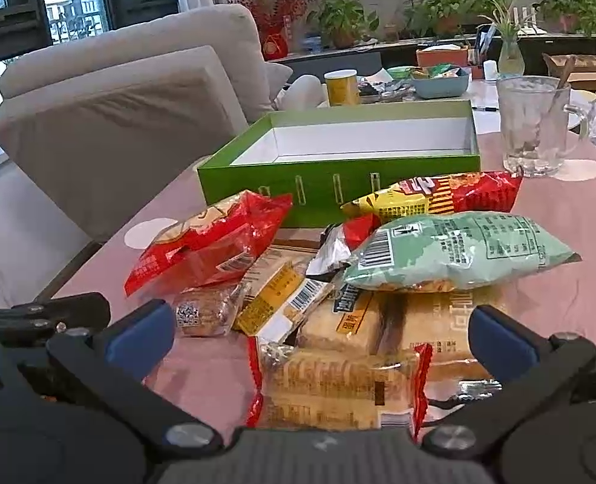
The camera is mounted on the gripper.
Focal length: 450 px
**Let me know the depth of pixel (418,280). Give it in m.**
Around 0.22 meters.

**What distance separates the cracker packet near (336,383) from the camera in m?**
It's roughly 0.21 meters from the lens.

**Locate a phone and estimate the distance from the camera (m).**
I don't see the phone anywhere in the frame.

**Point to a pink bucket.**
I don't see any pink bucket in this image.

